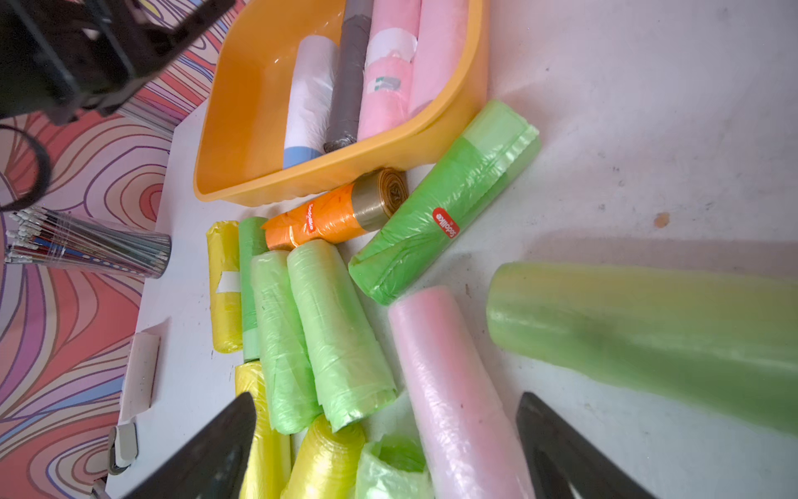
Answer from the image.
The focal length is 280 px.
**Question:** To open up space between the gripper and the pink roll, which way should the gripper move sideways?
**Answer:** left

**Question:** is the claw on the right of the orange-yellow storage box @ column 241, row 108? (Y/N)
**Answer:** Y

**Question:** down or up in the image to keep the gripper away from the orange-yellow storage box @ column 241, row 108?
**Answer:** down

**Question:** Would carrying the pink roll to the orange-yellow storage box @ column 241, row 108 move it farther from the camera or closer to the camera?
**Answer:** farther

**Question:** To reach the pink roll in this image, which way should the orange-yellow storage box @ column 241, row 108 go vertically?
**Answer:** down

